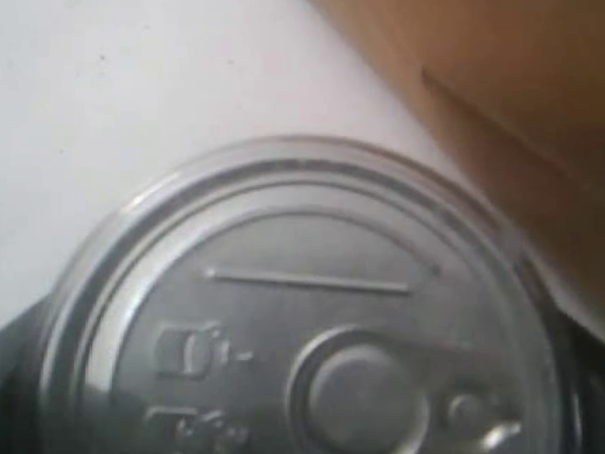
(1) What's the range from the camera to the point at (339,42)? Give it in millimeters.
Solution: Approx. 229 millimeters
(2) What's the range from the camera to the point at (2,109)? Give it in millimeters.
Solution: Approx. 225 millimeters
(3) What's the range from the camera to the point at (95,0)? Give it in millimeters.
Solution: Approx. 231 millimeters
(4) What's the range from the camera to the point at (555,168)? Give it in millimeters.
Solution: Approx. 152 millimeters
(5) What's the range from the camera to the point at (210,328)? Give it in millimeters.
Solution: Approx. 88 millimeters
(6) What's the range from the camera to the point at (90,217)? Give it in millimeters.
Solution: Approx. 219 millimeters
